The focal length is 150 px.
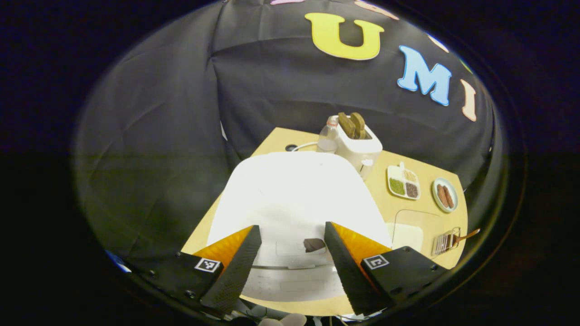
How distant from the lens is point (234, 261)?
0.249ft

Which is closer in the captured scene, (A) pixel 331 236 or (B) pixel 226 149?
(A) pixel 331 236

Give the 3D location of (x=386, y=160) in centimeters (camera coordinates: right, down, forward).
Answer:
(45.3, -2.1, 57.0)

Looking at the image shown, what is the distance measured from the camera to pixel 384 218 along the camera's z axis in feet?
1.173

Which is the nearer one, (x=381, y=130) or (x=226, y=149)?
(x=381, y=130)

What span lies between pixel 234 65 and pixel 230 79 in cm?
9.5

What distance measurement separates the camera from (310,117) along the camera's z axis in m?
0.700

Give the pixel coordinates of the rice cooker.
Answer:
[294,195]

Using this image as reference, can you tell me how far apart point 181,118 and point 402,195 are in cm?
103.2

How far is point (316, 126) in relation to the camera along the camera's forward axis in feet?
2.394

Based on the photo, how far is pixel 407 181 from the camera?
446 mm

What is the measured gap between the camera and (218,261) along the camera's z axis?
0.069m

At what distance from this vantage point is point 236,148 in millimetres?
1014

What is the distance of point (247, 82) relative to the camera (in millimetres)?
618

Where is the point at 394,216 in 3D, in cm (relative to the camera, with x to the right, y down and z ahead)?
(34.4, 19.4, 35.6)

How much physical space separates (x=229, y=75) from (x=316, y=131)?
1.994ft

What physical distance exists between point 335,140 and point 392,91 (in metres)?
0.466

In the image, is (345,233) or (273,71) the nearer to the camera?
(345,233)
